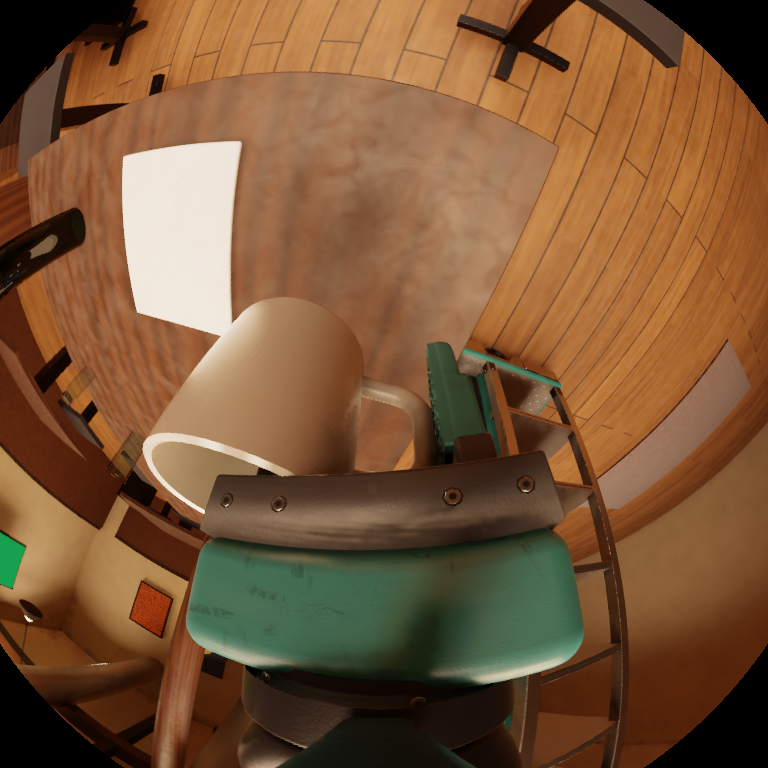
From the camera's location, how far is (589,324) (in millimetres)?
975

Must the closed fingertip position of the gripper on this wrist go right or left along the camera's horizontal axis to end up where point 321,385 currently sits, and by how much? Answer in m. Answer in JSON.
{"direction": "left", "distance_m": 0.022}

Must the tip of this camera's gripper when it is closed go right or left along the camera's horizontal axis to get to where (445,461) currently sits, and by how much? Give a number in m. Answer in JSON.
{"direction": "right", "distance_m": 0.020}

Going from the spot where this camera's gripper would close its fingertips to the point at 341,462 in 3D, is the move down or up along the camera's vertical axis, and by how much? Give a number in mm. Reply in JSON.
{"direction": "down", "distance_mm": 28}

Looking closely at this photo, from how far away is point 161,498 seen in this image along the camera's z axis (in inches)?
161.22

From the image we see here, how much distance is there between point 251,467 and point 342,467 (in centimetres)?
8.1

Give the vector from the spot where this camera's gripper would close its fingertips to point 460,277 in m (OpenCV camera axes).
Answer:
(0.069, -0.093, 0.098)

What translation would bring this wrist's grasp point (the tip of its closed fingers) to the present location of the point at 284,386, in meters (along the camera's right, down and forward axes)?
(-0.032, 0.002, -0.043)

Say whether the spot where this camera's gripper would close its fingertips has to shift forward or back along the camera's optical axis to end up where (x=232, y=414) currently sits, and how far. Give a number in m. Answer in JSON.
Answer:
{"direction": "back", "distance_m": 0.059}

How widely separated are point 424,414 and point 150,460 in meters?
0.122

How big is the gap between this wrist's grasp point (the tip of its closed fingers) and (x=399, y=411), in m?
0.223

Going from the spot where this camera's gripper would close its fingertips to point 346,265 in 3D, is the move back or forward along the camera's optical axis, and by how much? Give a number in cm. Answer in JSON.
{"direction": "forward", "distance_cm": 10.3}

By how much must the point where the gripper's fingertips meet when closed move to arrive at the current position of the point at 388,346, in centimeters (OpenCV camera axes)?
(0.6, -3.8, 15.6)

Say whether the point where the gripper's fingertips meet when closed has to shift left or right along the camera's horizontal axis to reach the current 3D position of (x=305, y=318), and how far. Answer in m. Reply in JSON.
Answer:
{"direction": "left", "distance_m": 0.034}

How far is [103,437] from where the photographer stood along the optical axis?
2763 mm

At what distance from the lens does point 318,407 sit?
0.093 m

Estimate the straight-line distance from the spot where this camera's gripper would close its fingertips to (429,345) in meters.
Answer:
0.030

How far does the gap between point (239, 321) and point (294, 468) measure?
0.081 meters

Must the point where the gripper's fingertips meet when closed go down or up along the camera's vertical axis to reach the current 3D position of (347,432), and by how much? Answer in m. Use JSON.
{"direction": "down", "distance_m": 0.020}

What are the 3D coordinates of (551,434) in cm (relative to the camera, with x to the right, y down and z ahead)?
(61.2, 18.5, 88.5)
